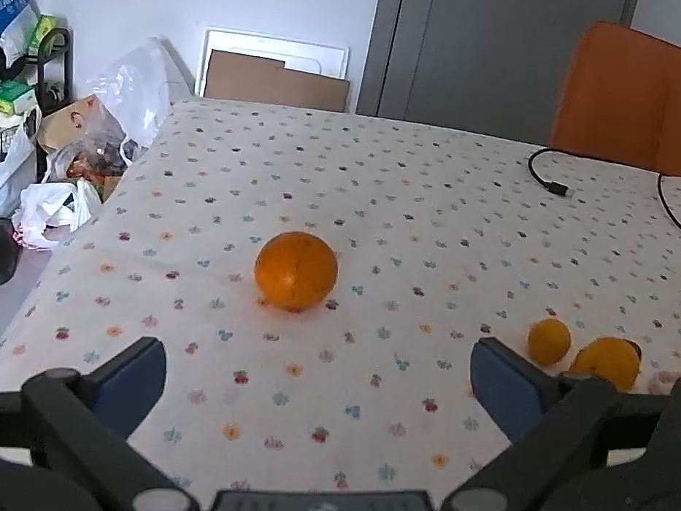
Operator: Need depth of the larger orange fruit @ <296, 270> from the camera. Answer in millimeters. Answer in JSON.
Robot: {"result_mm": 271}
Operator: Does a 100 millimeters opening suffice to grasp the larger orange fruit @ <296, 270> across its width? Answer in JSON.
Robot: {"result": true}
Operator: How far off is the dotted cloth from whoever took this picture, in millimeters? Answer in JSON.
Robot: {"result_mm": 243}
